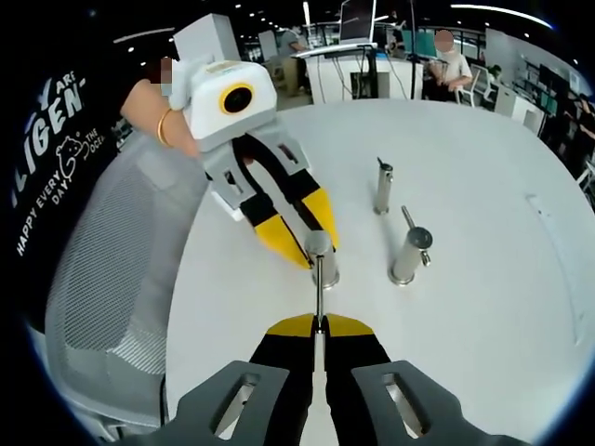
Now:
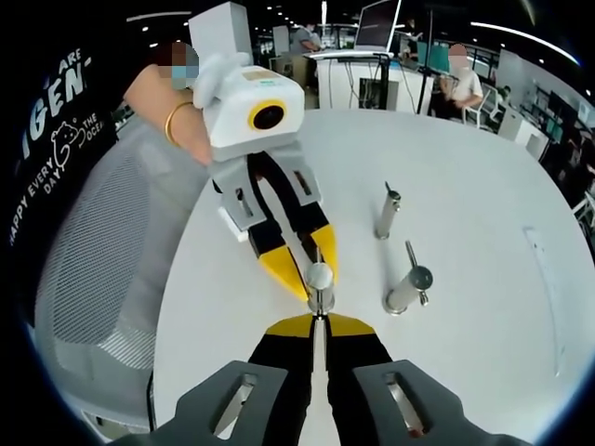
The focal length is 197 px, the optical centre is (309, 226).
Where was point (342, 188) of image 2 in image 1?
[338, 172]
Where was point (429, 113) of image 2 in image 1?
[423, 99]
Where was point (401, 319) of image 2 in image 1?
[408, 289]
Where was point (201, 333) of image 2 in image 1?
[210, 323]
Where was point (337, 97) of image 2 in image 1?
[329, 93]
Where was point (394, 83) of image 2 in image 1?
[384, 73]
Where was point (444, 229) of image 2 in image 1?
[444, 200]
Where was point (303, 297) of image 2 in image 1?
[305, 267]
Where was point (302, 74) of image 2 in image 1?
[294, 76]
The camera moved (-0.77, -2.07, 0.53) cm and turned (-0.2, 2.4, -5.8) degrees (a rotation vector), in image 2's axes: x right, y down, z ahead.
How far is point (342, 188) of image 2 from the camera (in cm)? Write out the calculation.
Match in image 1: (338, 172)
Lens distortion: small
With the camera's turn undone = (338, 172) rotated by (0.2, -2.4, 5.8) degrees = (335, 174)
Shift in y = 174 - 188 = -14 px
Pixels from centre = 174 - 226 = -52 px
Depth = (focal length * move down - pixels from centre * move ahead) / shift = (197 * (-2.07) - (-52) * 0.53) / (-14) = (-407.79 - (-27.56)) / (-14) = -380.23 / (-14) = 27.2 cm
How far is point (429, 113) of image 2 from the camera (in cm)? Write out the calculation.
Match in image 1: (423, 99)
Lens distortion: too large to triangulate
Estimated depth: about 157.8 cm
